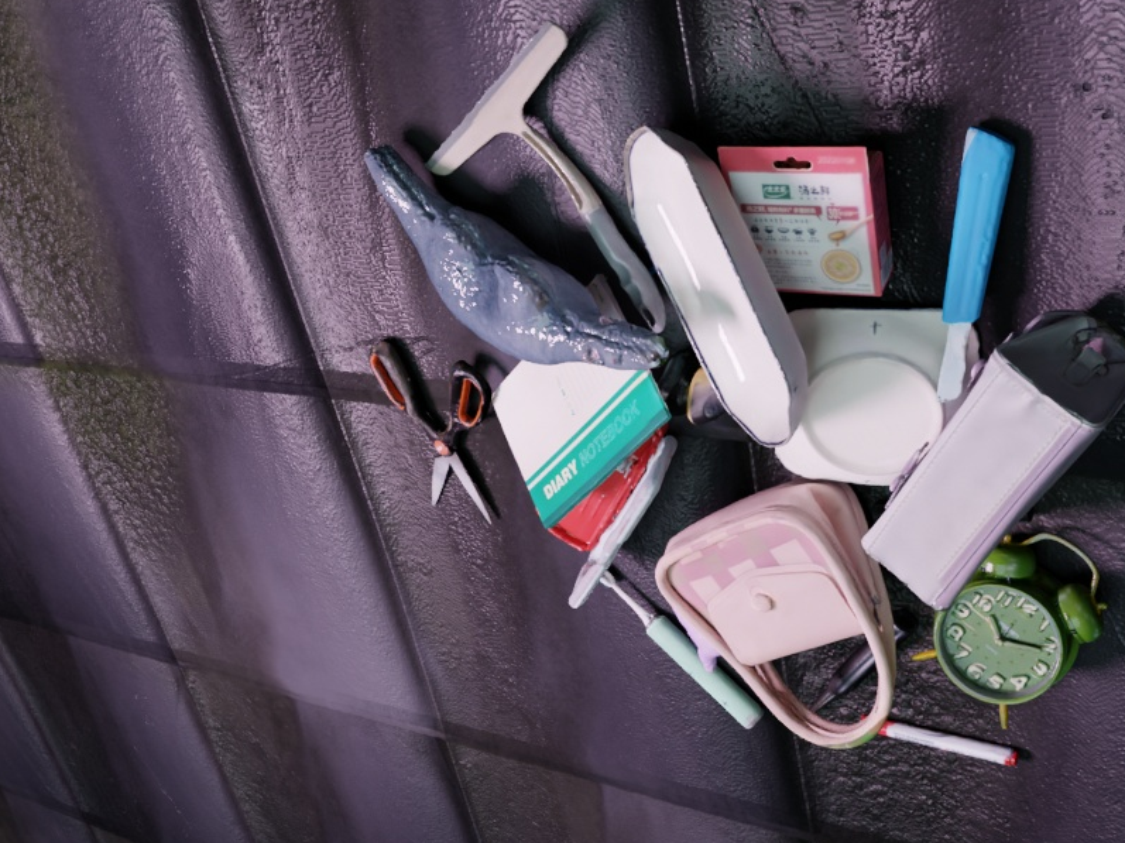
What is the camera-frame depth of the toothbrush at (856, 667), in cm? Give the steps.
Edge pixels: (913, 613), (814, 712)
True span parallel to the image plane ≈ 13.2 cm
Span in pixels = √((913 − 814)² + (712 − 613)²) = 140 px
Focal length ≈ 1300 px
Depth = focal length × true span / span in pixels = 1300 × 13.2 / 140 = 122.6 cm
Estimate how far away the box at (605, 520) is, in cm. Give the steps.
Edge pixels: (676, 440), (568, 597)
True span parallel to the image plane ≈ 17.9 cm
Span in pixels = √((676 − 568)² + (597 − 440)²) = 191 px
Depth = focal length × true span / span in pixels = 1300 × 17.9 / 191 = 121.8 cm
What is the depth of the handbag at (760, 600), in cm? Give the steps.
Edge pixels: (815, 482), (817, 746)
True span parallel to the image plane ≈ 23.2 cm
Span in pixels = √((817 − 815)² + (746 − 482)²) = 264 px
Depth = focal length × true span / span in pixels = 1300 × 23.2 / 264 = 114.2 cm
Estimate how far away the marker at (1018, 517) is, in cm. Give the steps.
Edge pixels: (880, 514), (1030, 517)
True span parallel to the image plane ≈ 12.3 cm
Span in pixels = √((1030 − 880)² + (517 − 514)²) = 150 px
Depth = focal length × true span / span in pixels = 1300 × 12.3 / 150 = 106.6 cm
